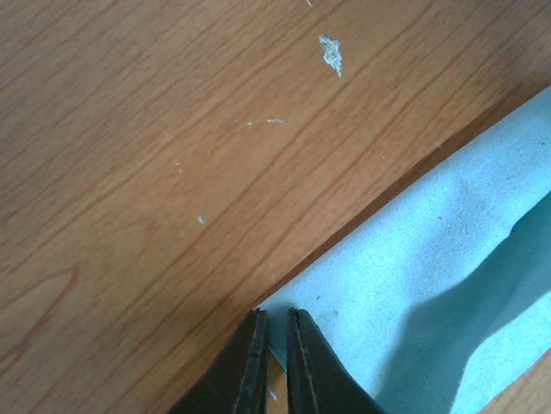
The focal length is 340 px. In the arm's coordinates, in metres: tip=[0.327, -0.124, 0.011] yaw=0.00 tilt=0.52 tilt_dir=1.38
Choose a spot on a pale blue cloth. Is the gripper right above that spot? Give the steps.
Pale blue cloth: at (429, 302)
Where the gripper would land: (277, 331)
Error right in the picture ≈ 0.045 m
Error up in the picture ≈ 0.007 m
Picture right, in the arm's axes = (cos(yaw), sin(yaw)) = (cos(0.00), sin(0.00)) = (1.000, 0.000)
Picture up, in the arm's axes = (-sin(yaw), cos(yaw)) = (0.000, 1.000)
Move = error right * picture right + error up * picture up = 0.045 * (1.000, 0.000) + 0.007 * (0.000, 1.000) = (0.045, 0.007) m
Target = tip + move = (0.327, -0.124) + (0.045, 0.007) = (0.372, -0.117) m
Distance to move = sqrt(0.045^2 + 0.007^2) = 0.046 m
Lined up (within 0.02 m)? 0.046 >= 0.02, so no
